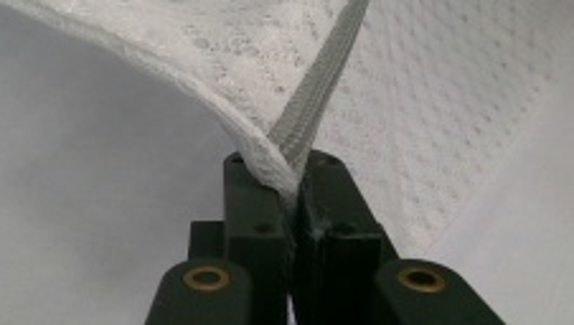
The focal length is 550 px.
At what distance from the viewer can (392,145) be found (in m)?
0.166

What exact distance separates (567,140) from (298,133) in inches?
5.36

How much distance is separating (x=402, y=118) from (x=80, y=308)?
108 millimetres

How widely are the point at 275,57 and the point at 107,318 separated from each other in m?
0.065

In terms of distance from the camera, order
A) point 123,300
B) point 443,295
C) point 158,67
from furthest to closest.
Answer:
point 123,300 > point 158,67 > point 443,295

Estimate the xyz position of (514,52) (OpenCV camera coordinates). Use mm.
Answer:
(78, -38, 203)

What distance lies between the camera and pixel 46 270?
11.1cm

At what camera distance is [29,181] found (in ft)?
0.377

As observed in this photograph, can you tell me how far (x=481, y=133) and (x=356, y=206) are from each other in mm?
112

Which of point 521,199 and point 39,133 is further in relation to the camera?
point 521,199

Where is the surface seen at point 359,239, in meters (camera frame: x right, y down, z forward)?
(0.010, 0.011, 0.078)

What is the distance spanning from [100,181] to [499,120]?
131 millimetres

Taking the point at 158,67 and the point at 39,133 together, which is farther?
the point at 39,133

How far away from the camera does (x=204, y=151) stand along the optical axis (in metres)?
0.135

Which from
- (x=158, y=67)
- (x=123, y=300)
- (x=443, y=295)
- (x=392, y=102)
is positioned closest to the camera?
(x=443, y=295)

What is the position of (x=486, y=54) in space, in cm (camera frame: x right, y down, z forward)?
(6.6, -3.6, 19.6)

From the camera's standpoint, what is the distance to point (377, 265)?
0.256 ft

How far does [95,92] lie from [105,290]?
47 millimetres

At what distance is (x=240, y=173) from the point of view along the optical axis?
102 millimetres

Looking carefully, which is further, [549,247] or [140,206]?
[549,247]

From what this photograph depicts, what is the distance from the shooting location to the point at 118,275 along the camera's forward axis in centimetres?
11.7

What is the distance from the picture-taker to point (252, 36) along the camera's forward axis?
0.343 feet

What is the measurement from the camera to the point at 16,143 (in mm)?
116
